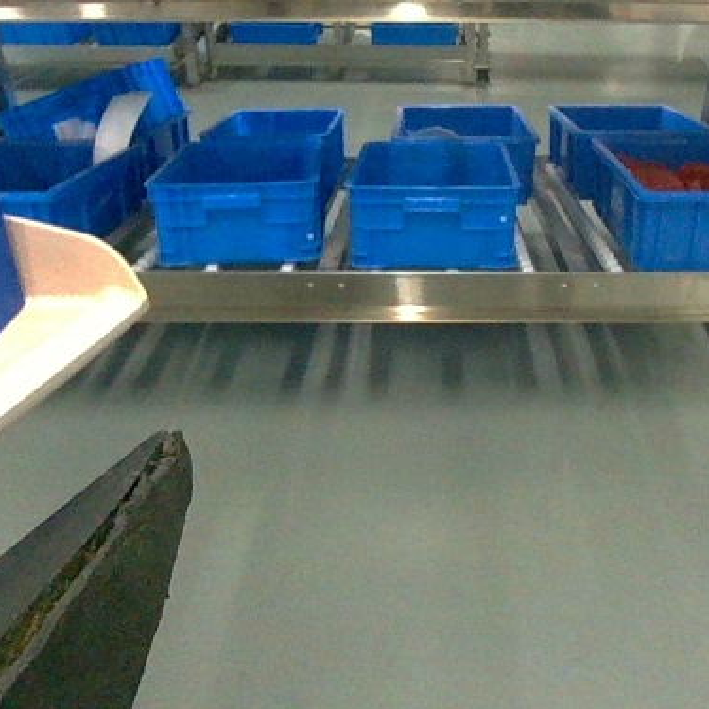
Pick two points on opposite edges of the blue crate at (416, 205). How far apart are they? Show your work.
Actual span ≈ 30.9 cm
Endpoints: (350, 205), (517, 205)
Span in pixels = 517 - 350 = 167 px
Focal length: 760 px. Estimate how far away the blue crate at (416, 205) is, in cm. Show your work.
Depth = focal length × actual span / span in pixels = 760 × 30.9 / 167 = 140.6 cm
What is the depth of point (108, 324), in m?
0.324
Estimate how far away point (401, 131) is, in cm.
199.6
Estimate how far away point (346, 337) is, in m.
1.872
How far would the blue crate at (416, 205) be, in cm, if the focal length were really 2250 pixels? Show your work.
Depth = focal length × actual span / span in pixels = 2250 × 30.9 / 167 = 416.3 cm
